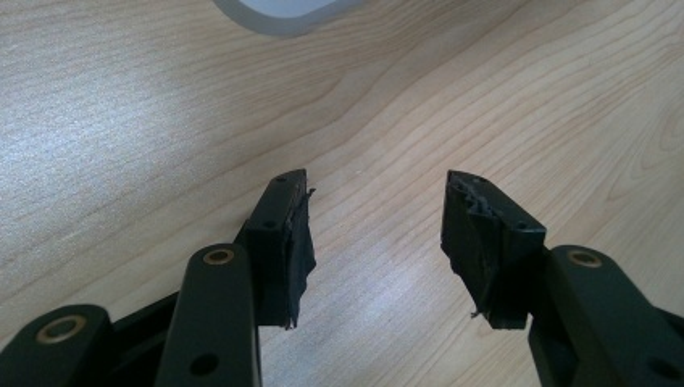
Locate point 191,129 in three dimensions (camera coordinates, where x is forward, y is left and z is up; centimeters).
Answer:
(11.0, 4.7, 2.0)

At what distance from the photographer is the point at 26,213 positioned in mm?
92

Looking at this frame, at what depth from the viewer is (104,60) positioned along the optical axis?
100mm

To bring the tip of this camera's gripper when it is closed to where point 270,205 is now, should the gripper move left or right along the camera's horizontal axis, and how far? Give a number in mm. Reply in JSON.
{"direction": "left", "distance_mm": 27}

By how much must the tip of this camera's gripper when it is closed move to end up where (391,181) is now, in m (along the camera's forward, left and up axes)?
(0.030, -0.010, 0.007)

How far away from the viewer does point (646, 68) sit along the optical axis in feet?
0.773

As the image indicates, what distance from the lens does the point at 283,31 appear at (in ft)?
0.398

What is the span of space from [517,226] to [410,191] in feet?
0.237

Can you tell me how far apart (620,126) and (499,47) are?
0.114 meters

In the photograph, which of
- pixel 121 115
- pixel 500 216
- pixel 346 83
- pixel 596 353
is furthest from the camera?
pixel 346 83

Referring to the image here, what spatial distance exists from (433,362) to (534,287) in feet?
0.294

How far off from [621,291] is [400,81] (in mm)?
109

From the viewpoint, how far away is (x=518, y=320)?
8.0 cm

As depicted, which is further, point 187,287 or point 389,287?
point 389,287

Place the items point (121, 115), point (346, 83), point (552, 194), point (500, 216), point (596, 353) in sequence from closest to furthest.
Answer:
point (596, 353), point (500, 216), point (121, 115), point (346, 83), point (552, 194)

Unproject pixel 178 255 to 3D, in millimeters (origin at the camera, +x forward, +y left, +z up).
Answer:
(107, 50, -19)

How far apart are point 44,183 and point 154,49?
0.160 ft

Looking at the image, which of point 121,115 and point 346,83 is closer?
point 121,115

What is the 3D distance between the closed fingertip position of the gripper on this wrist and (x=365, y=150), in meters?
0.032

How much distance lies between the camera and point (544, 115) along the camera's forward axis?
0.186m

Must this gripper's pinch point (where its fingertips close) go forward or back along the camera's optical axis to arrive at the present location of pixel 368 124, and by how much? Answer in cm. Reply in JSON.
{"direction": "forward", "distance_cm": 2.6}

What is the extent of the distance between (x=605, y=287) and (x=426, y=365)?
0.104 metres

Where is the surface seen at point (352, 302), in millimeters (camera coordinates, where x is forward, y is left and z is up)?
(133, -4, -41)

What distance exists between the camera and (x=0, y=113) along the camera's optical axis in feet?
0.295

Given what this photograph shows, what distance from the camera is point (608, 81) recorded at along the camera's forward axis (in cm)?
21.5

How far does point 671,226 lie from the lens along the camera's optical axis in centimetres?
24.8

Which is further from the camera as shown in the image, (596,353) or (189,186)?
(189,186)
